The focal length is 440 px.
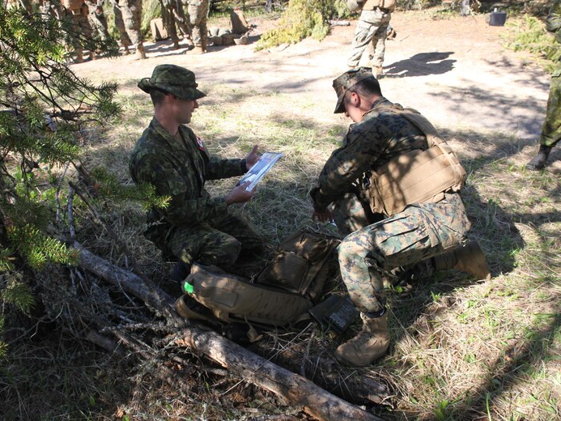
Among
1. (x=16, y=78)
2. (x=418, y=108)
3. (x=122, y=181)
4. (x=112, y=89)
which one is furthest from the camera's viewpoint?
(x=418, y=108)

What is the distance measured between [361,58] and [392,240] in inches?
267

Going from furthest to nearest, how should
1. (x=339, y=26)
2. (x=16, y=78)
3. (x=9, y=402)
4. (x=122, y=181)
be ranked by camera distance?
(x=339, y=26), (x=122, y=181), (x=9, y=402), (x=16, y=78)

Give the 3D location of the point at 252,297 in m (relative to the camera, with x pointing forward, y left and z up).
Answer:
(2.72, 0.17, -0.54)

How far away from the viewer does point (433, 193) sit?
284cm

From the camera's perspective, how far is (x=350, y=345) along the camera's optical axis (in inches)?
104

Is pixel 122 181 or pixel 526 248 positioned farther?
pixel 122 181

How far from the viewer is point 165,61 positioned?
11219 mm

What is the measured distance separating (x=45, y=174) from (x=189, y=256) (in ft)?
8.97

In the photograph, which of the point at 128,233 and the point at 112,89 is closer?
the point at 112,89

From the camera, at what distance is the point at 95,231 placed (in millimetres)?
3816

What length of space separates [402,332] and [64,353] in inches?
85.6

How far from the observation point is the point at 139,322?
275cm

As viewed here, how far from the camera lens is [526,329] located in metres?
2.81

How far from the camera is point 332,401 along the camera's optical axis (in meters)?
2.20

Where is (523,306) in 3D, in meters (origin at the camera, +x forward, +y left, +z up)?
(3.02, -1.66, -0.66)

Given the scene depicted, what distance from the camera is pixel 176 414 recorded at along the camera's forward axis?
7.71 feet

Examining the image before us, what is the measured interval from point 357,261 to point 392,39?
10985mm

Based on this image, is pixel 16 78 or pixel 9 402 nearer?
pixel 16 78

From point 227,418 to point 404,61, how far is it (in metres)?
9.77

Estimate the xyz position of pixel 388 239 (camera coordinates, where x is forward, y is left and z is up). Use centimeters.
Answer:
(263, -65, -17)

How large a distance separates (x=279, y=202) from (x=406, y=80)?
5612 millimetres

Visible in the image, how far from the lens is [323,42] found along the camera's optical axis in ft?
39.4
